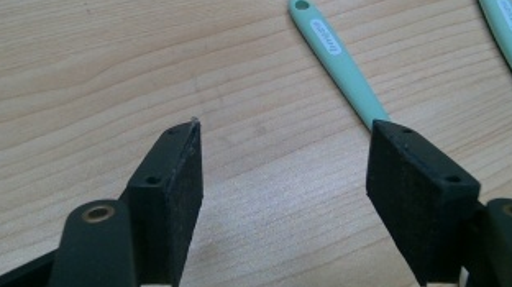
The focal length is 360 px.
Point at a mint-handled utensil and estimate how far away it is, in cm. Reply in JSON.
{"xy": [320, 36], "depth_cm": 17.8}
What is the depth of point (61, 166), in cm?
15.2
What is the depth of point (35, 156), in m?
0.154
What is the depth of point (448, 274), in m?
0.075
